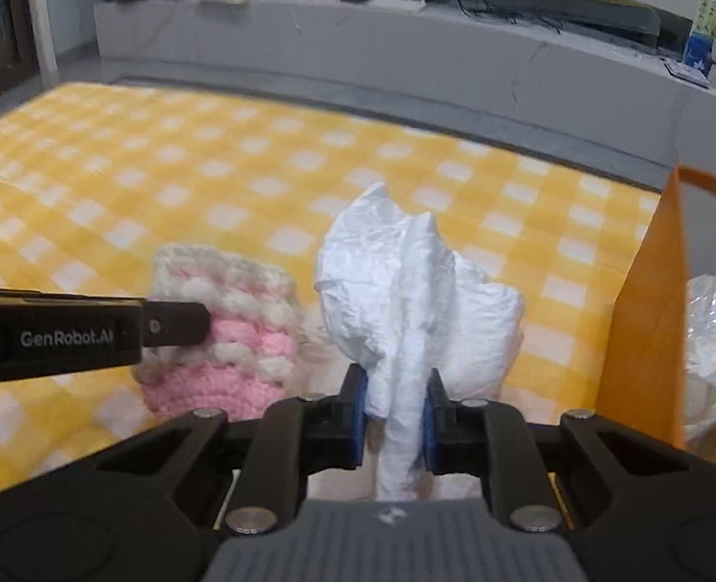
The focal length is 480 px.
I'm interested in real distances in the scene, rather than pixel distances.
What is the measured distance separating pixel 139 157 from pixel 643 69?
4.702ft

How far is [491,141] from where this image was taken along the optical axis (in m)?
1.408

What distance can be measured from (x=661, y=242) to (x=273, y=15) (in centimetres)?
181.9

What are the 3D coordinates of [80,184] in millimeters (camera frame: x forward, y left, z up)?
(413, 274, 99)

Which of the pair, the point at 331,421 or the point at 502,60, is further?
the point at 502,60

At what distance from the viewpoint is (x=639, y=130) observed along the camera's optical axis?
4.339 ft

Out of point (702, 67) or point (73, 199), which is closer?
point (73, 199)

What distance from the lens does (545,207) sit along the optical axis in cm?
39.4

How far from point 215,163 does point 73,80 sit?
2173 mm

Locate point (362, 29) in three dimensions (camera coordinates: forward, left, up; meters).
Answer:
(1.535, -0.001, 0.912)

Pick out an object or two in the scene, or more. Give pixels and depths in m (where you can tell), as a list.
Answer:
- orange box [648, 332]
- grey TV bench [467, 61]: 1.452 m
- crumpled white cloth [415, 294]: 0.134 m

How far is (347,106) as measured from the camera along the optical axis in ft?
5.162

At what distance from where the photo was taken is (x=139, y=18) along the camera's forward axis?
1.895 m

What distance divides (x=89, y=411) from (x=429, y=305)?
0.215 meters

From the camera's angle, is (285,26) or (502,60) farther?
(285,26)

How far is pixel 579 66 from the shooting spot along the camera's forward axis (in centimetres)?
129.1

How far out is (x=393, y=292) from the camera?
0.139m

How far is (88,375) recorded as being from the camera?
260 millimetres
